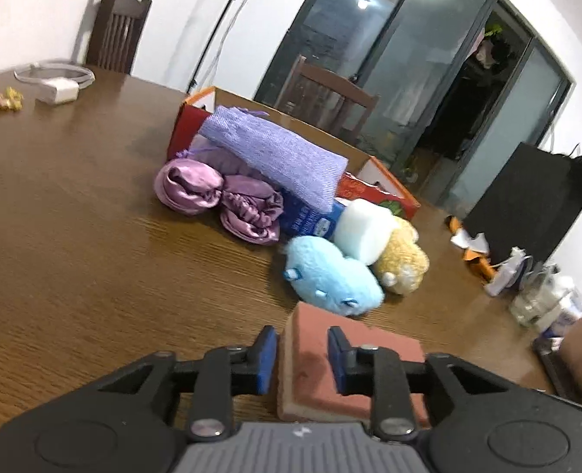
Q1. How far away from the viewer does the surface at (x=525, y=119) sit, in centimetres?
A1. Seen from the camera, the surface at (x=525, y=119) lies at a depth of 212.4 cm.

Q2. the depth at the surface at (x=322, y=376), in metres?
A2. The surface at (x=322, y=376) sits 0.151 m from the camera.

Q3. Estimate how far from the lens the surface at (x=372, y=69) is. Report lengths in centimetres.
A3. The camera is separated from the surface at (x=372, y=69) by 192.6 cm.

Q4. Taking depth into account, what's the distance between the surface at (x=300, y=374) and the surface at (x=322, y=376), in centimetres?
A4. The vector from the surface at (x=300, y=374) to the surface at (x=322, y=376) has a length of 1.2 cm.

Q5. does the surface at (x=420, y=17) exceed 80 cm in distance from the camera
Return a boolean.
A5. True

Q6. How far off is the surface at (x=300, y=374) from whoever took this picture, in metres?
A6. The surface at (x=300, y=374) is at a depth of 0.151 m.

